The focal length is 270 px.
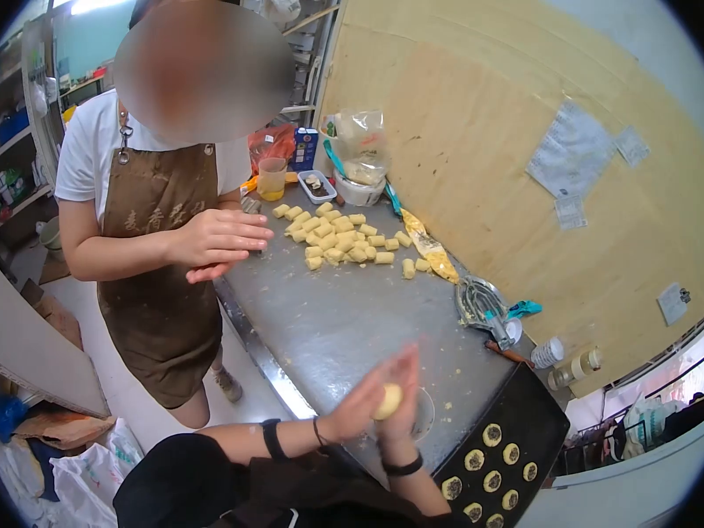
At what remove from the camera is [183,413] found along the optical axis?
59.2 centimetres

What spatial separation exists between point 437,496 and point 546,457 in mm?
664

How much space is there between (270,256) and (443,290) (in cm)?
61.2

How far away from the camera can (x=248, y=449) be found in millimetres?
297

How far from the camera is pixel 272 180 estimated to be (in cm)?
94.4

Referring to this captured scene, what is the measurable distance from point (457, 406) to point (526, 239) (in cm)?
58.4

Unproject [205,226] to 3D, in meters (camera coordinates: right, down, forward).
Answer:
(-0.204, -0.053, 0.338)

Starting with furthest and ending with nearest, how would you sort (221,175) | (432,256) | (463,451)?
(432,256)
(463,451)
(221,175)

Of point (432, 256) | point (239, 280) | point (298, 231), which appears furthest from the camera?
point (432, 256)

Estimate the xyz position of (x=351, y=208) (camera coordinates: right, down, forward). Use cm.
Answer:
(-0.3, -23.0, 111.9)

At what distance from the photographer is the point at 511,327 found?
880 mm

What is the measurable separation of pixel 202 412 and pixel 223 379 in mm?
630

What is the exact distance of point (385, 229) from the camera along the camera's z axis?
3.536ft

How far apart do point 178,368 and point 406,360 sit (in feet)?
1.959

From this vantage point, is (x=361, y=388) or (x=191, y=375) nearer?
(x=361, y=388)

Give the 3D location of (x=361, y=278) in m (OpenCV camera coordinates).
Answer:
(0.033, 0.047, 0.893)

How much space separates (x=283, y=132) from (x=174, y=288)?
2.957 feet

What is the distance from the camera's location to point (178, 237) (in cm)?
34.5

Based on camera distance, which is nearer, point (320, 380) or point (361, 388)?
point (361, 388)

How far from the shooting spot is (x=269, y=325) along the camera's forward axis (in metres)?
0.698

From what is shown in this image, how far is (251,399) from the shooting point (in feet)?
4.177

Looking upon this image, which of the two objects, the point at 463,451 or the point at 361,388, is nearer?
the point at 361,388

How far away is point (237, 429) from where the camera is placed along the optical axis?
320 millimetres
